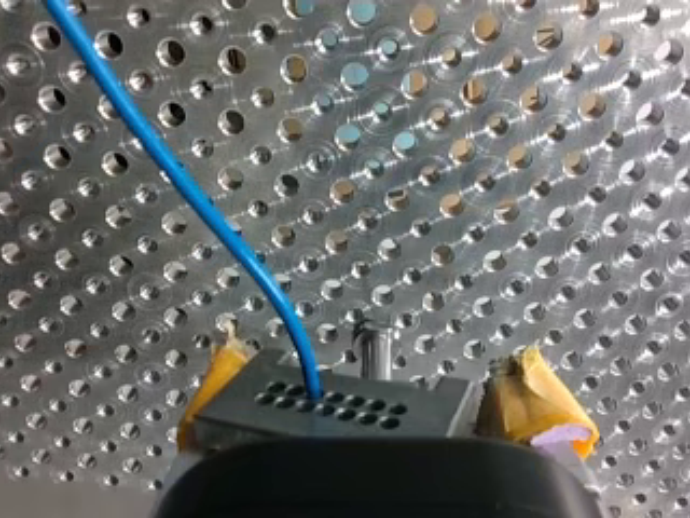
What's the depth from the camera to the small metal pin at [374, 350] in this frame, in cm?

24.9 centimetres from the camera.

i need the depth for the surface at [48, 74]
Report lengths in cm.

Depth: 22.2 centimetres.

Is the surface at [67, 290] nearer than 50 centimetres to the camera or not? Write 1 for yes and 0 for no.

1

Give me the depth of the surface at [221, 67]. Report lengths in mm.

Maybe 218 millimetres.

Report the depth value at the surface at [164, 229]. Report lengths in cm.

24.4 centimetres from the camera.

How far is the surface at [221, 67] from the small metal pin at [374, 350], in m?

0.115 metres or so.

